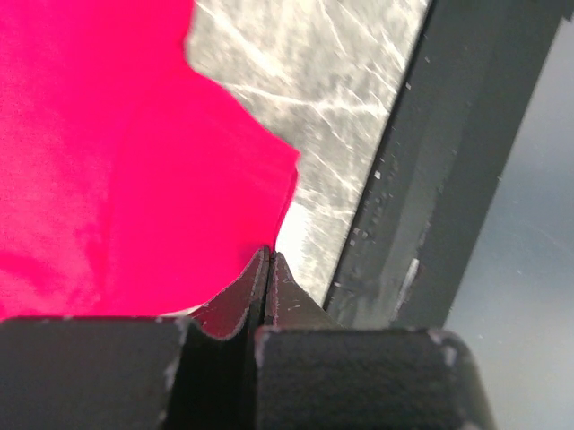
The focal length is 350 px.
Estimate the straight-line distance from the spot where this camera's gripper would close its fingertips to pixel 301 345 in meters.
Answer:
0.117

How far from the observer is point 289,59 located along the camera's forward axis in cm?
27.9

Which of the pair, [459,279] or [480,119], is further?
[459,279]

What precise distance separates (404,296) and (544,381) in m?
0.199

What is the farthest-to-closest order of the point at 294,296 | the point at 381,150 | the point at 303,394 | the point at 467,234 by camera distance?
the point at 467,234, the point at 381,150, the point at 294,296, the point at 303,394

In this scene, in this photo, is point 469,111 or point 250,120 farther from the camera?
point 469,111

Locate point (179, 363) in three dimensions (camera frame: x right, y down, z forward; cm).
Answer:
(-1.1, 1.5, 3.7)

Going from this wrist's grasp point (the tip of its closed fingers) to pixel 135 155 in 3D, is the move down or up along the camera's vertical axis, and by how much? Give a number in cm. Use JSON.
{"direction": "up", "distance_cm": 6.4}

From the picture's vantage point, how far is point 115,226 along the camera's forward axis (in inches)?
10.46

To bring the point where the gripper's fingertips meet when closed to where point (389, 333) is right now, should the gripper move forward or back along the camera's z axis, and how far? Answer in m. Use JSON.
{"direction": "back", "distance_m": 0.116}

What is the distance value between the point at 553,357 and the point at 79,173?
0.486 metres

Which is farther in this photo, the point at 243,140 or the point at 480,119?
the point at 480,119

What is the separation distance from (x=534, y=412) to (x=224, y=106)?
17.60 inches

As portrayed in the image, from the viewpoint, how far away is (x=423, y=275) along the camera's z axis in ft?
1.072

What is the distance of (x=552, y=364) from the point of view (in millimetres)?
368

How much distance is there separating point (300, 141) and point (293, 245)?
9.0 cm

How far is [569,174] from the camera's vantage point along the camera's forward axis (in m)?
0.334

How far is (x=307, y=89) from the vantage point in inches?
11.24

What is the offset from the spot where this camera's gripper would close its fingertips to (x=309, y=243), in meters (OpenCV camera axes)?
(0.027, 0.005, 0.160)

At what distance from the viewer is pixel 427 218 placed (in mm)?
318

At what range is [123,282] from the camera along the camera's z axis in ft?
0.891

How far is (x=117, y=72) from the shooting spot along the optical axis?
0.827 feet

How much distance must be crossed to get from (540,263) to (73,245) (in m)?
0.425

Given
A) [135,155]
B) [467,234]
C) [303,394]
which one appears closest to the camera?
[303,394]

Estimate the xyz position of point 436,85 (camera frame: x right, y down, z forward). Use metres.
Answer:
(0.129, -0.113, 0.299)

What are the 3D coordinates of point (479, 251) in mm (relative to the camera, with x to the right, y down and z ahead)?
(185, 33, 334)

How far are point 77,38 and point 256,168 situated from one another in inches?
6.06
